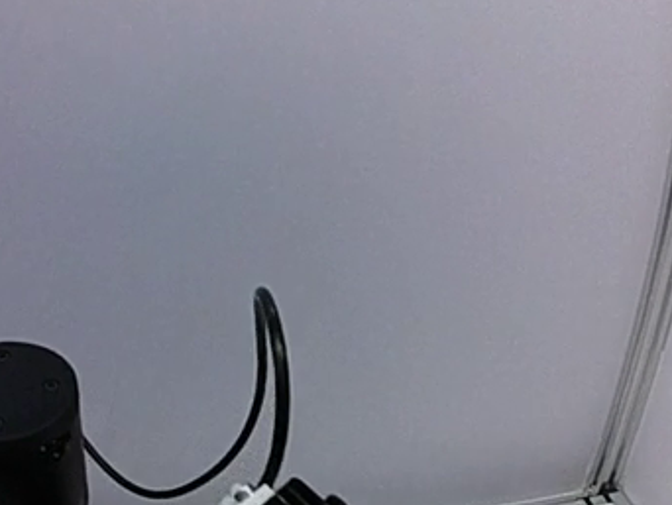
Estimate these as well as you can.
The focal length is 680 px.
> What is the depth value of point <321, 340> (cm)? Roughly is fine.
It's 67 cm away.
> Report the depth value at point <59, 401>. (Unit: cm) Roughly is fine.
21 cm or so.
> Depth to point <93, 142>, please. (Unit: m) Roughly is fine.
Point <93, 142> sits about 0.55 m away.
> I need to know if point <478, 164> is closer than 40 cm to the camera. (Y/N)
N.
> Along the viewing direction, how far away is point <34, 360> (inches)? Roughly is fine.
That's 9 in.
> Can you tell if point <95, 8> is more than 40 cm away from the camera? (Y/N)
Y.
